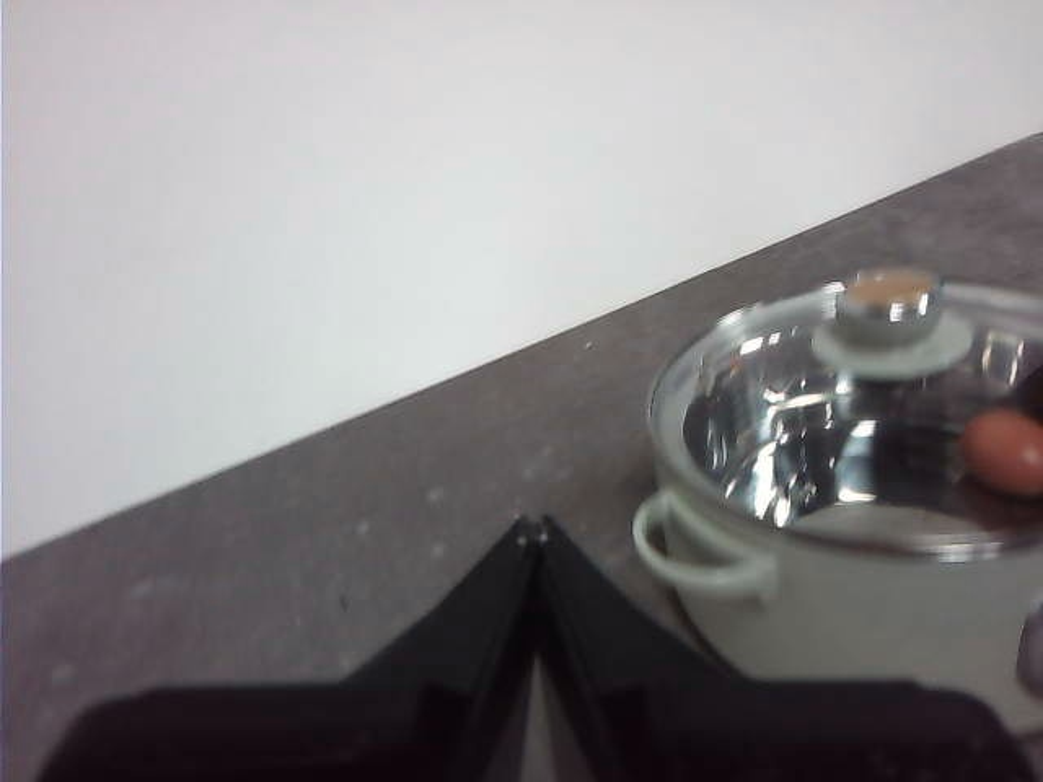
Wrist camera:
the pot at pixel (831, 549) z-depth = 29.5 centimeters
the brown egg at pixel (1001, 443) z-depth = 40.8 centimeters
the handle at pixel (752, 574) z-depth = 31.8 centimeters
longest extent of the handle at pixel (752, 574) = 6.8 centimeters
